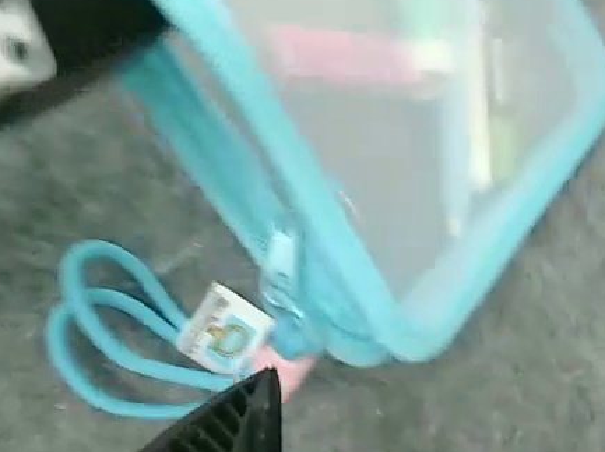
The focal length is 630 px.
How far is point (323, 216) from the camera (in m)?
0.173
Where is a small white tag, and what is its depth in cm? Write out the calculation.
Location: (222, 331)
Opposite edges: (204, 367), (246, 300)
Apparent size = sqrt((246 - 204)**2 + (367 - 300)**2) = 79 px
Physical size ~ 3.0 cm
Depth = focal length * physical size / apparent size = 630 * 3.0 / 79 = 23.9 cm
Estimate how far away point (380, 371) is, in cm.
25.6
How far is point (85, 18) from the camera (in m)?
0.137
